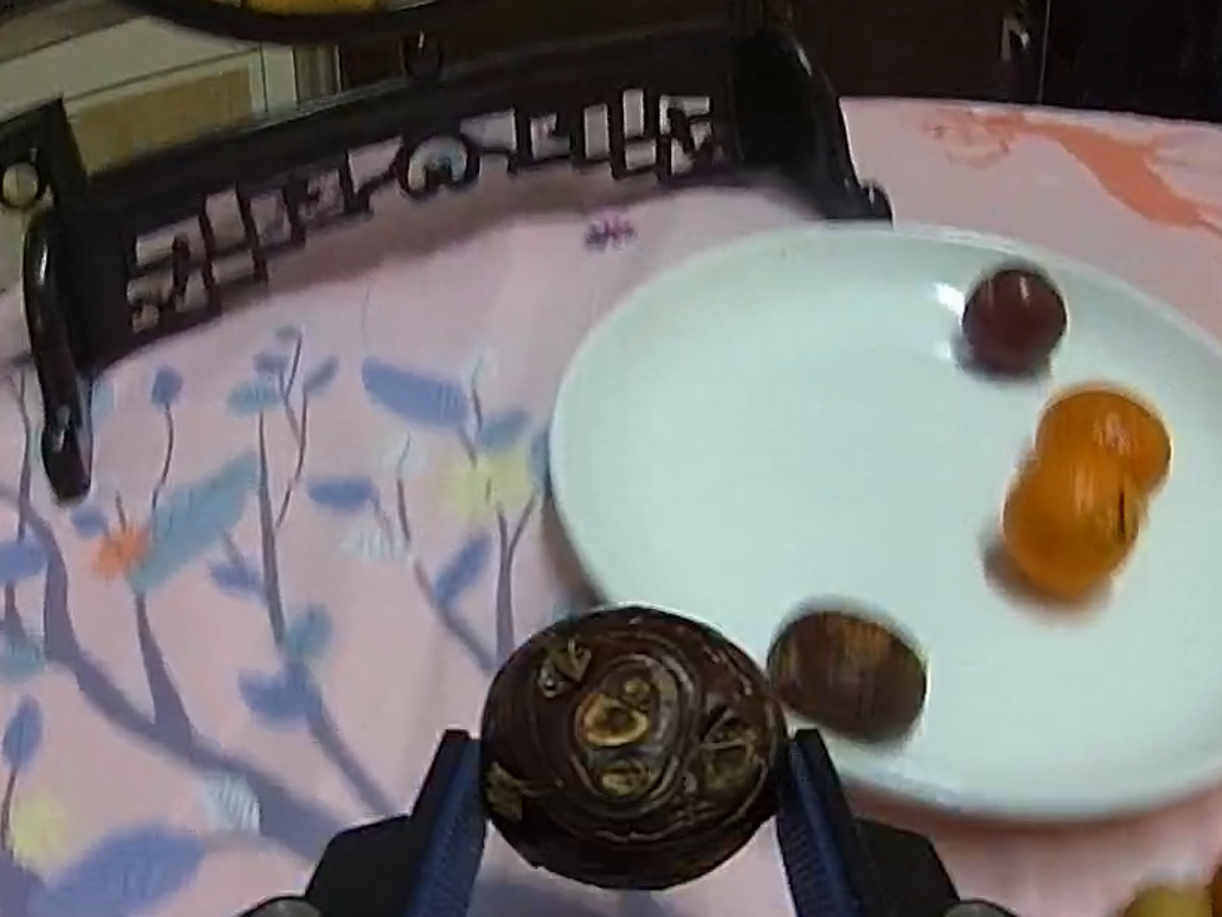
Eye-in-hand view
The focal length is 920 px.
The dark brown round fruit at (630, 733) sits 11 centimetres from the camera.
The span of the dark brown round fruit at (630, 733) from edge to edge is 4 centimetres.
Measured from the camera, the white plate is 31 centimetres away.
